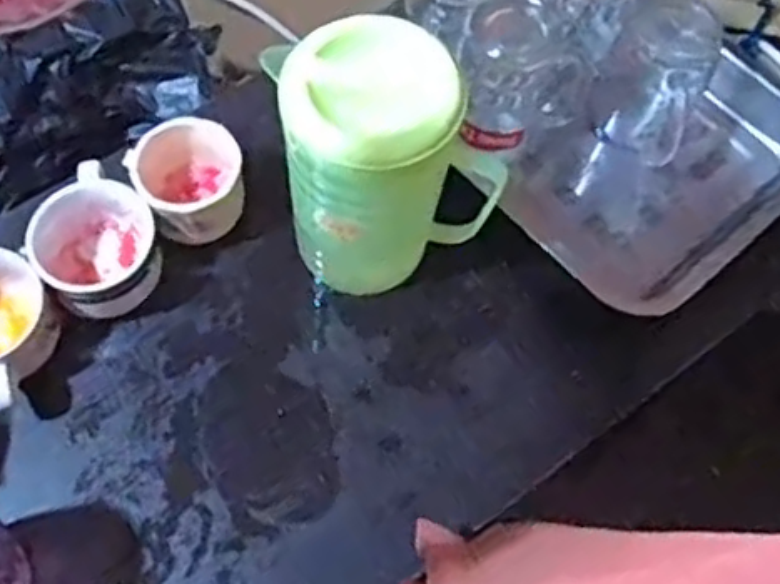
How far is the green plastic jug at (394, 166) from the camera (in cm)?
63.6
